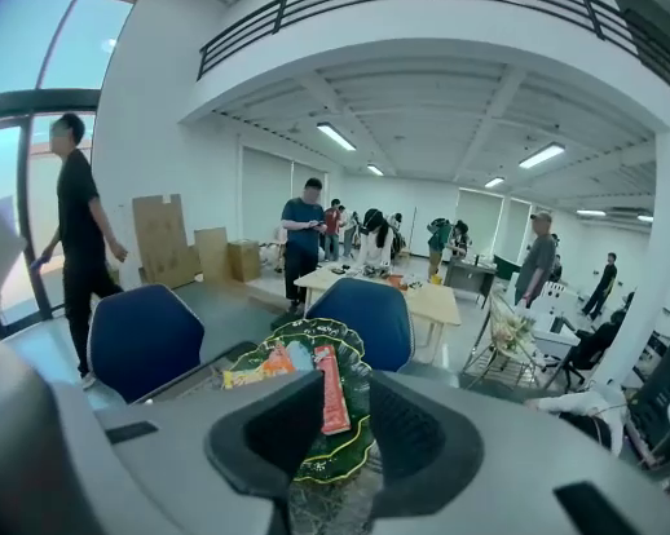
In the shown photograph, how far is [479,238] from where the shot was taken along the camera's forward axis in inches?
202.95

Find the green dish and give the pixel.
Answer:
(322, 456)

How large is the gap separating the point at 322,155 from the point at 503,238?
606.4cm

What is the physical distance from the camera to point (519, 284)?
1.761 m

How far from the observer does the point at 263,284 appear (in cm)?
343.7

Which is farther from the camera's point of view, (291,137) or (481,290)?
(291,137)

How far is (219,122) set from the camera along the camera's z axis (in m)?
2.689

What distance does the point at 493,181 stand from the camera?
11.905 ft

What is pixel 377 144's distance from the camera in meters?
3.785

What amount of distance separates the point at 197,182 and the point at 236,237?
1.264 meters

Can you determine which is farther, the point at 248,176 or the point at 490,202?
the point at 490,202

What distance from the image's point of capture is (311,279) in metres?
1.846

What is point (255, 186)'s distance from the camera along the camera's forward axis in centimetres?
390.7

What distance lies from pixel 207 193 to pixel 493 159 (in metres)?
5.487

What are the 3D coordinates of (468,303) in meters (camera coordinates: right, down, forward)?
(2.595, 0.670, 3.268)

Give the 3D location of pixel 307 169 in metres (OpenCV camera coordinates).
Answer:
(-0.806, -2.771, 5.272)

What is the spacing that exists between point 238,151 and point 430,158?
166.41 inches

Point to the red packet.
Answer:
(327, 393)

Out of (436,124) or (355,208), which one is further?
(355,208)
